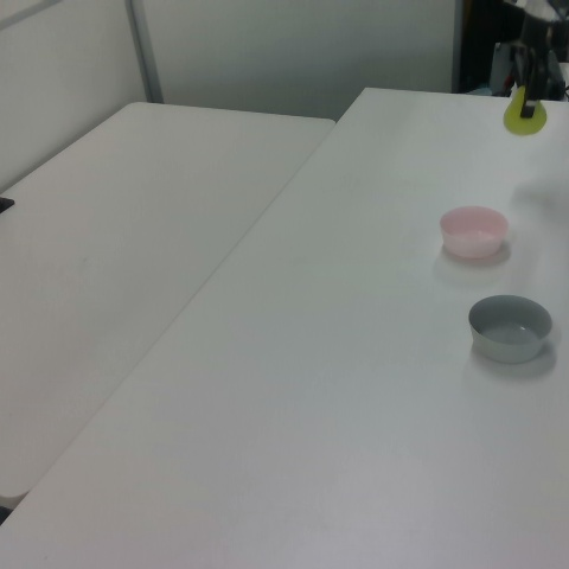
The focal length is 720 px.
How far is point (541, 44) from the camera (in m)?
1.23
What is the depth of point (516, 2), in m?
1.24
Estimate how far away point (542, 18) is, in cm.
120.0
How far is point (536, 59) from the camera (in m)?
1.25
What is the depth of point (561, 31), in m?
1.22
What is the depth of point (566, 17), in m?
1.20
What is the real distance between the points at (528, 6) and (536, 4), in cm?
1.9
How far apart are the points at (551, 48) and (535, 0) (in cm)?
8.6
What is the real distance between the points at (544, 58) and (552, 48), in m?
0.02
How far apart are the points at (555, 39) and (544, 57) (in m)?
0.03
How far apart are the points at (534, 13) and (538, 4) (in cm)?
1.7
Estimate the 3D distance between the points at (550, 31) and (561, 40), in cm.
3.1
